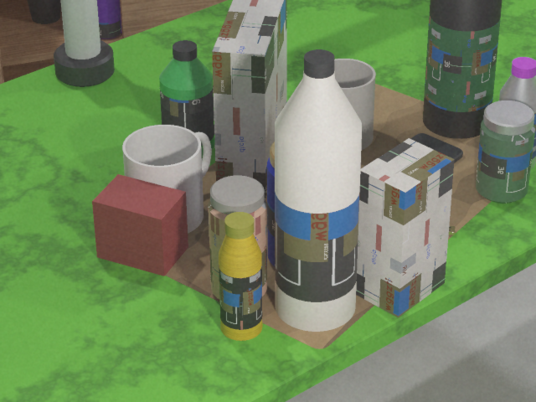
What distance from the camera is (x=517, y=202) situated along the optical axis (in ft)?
5.92

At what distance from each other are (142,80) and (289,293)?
0.56 meters

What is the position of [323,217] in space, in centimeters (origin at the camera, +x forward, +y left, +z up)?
(152.1, -5.6, -1.7)

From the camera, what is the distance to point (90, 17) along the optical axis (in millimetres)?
1992

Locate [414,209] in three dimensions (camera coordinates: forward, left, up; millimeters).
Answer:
(1558, -152, -9)

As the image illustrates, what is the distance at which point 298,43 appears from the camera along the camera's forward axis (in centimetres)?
212.5

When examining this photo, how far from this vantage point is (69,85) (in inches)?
79.98

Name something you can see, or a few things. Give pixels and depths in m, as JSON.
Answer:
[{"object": "bottle", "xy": [316, 201], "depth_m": 1.510}]

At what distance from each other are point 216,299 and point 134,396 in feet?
0.57

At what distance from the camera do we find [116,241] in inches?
66.50

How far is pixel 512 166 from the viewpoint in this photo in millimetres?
1763

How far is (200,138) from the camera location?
1773mm

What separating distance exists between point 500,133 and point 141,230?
1.418ft

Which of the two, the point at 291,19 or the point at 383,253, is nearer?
the point at 383,253

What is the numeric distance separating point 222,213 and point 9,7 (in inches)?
71.77

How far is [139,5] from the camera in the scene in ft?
10.15

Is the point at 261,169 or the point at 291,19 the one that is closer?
the point at 261,169
